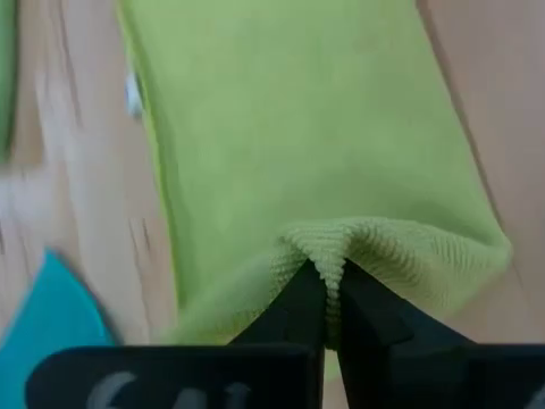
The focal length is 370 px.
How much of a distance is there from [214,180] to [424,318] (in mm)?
136

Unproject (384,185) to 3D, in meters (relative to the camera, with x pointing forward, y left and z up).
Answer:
(0.145, -0.045, 0.007)

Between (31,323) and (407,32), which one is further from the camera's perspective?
(31,323)

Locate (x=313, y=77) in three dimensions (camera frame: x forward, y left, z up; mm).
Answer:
(164, -19, 56)

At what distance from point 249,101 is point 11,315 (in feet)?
0.723

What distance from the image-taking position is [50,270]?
0.235 m

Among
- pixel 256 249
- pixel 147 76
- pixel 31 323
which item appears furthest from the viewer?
pixel 31 323

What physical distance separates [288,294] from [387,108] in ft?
0.329

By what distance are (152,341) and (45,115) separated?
0.554 ft

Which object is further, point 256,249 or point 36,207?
point 36,207

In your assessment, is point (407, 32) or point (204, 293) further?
point (204, 293)

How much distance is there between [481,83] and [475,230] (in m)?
0.054

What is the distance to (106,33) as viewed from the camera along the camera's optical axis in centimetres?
23.0

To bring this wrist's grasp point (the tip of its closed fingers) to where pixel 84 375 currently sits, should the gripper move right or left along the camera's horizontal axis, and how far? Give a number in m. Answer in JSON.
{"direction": "left", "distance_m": 0.034}

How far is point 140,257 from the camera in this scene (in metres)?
0.205

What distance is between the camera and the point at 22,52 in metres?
0.271

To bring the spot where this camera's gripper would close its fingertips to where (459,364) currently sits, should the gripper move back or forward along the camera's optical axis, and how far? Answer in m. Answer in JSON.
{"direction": "back", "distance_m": 0.073}

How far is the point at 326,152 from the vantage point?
15.8cm

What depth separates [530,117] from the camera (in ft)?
0.406

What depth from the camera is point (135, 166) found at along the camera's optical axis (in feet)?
0.691

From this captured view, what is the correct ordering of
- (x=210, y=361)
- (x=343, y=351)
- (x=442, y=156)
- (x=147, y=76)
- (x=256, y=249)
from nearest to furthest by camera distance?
(x=210, y=361)
(x=343, y=351)
(x=442, y=156)
(x=256, y=249)
(x=147, y=76)

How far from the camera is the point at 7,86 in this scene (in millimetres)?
268

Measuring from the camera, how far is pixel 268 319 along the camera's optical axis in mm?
67

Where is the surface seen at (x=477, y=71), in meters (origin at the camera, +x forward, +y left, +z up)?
(0.132, -0.076, 0.050)

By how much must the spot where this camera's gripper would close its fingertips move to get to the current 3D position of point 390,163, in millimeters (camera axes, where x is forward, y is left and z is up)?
(36, -31, 37)

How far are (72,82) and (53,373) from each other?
25.1cm

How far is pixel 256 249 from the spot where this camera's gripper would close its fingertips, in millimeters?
66
